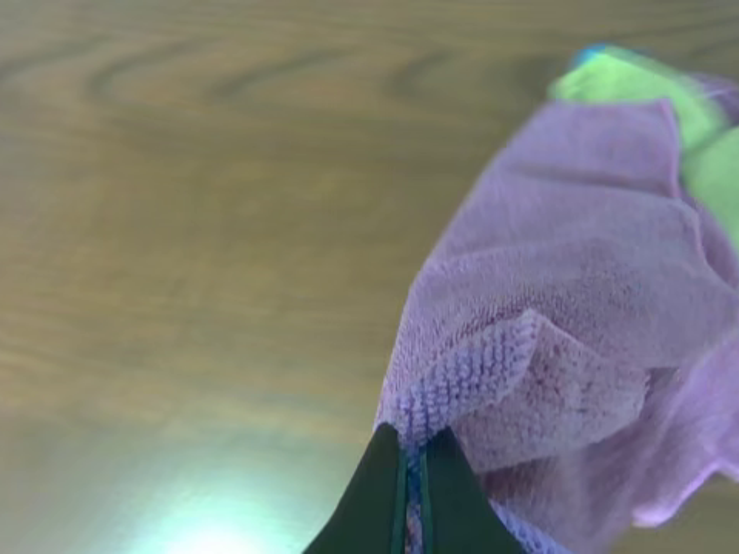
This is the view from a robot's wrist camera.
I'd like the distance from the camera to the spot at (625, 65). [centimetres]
30.7

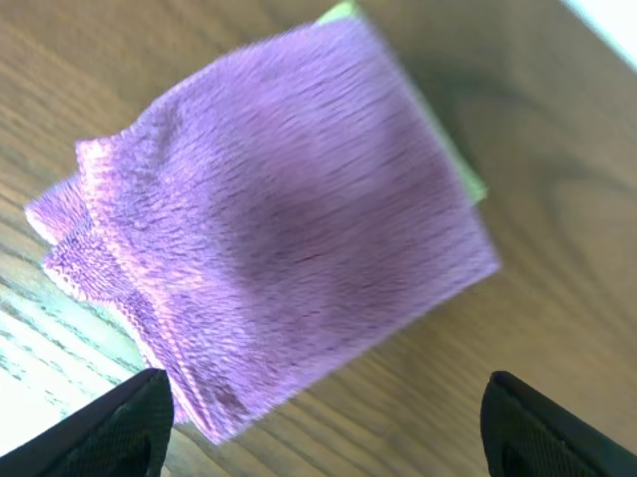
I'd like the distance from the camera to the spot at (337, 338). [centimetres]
16.3

